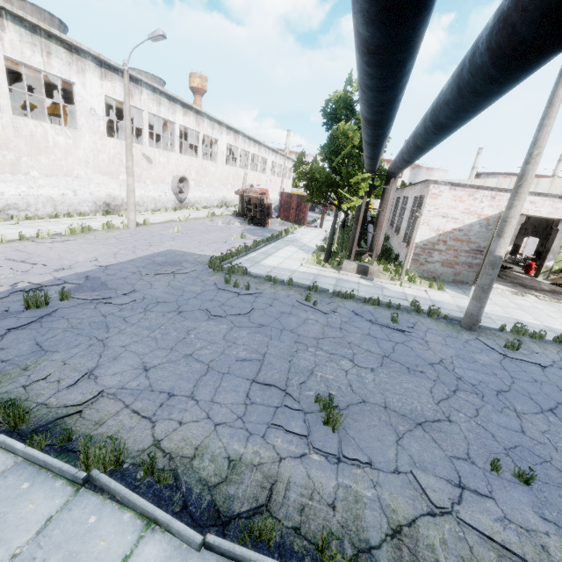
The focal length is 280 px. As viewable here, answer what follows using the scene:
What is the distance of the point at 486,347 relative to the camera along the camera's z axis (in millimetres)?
8375

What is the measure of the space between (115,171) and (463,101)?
23.8 m

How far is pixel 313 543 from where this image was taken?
316cm

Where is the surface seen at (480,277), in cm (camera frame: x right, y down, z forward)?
(638, -10, 898)

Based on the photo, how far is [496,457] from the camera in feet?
15.1

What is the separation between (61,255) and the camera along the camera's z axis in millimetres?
11188

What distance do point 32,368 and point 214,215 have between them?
24667 millimetres

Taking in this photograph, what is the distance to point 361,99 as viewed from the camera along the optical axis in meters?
3.64

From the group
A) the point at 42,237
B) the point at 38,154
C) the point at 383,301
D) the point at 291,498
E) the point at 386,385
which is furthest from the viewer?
the point at 38,154

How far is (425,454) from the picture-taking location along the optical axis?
4484 millimetres

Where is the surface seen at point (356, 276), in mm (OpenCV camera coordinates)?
(3680, -237, 13773)

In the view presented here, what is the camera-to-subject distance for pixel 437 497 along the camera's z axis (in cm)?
378

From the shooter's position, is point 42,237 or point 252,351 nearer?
point 252,351

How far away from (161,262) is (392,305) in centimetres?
953

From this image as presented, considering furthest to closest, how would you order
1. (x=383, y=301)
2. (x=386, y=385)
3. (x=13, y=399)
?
(x=383, y=301) > (x=386, y=385) > (x=13, y=399)

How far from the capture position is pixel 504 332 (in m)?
9.63

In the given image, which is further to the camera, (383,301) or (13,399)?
(383,301)

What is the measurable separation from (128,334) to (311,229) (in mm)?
23665

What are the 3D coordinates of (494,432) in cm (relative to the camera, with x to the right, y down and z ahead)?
(391, 277, 513)

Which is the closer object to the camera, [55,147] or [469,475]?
[469,475]

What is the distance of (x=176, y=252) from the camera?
45.4ft

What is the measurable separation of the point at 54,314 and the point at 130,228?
12.1 m

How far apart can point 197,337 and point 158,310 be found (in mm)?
1849
